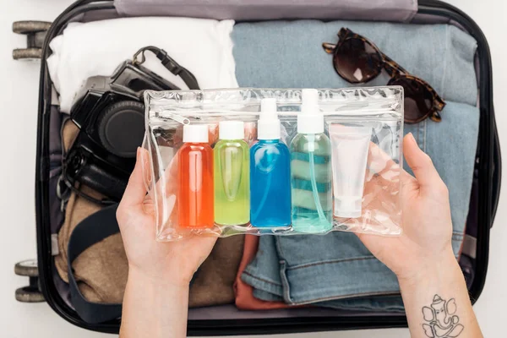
> Can you tell how far the black camera @ [114, 124] is from the camera (mm)? Leave out the unit.
635
> Quick sanity check: the sunglasses more than 1300 mm out from the camera? Write 1 for yes and 0 for no.
0
> Estimate the camera's range to the travel bottle @ [311, 169]. Measure in mm. Leave out the unit.
545
> Taking the surface at [258, 203] as the closer one, how much farther is the surface at [419, 14] (mm)? Leave out the unit.
147
